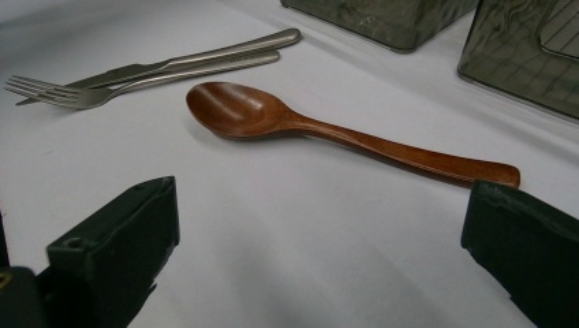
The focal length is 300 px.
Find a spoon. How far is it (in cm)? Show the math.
Location: (328, 129)
Endpoints: (186, 101), (518, 169)
Apparent size = sqrt((518 - 186)^2 + (169 - 101)^2) = 339 px
Actual size: about 17.6 cm
Depth = focal length * actual size / apparent size = 300 * 17.6 / 339 = 15.6 cm
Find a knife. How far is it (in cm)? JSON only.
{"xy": [219, 53], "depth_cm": 23.4}
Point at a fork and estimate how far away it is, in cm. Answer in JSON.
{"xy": [103, 93], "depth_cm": 22.5}
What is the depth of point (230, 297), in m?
0.120
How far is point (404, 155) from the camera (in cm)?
14.7
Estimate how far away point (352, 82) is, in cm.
19.5
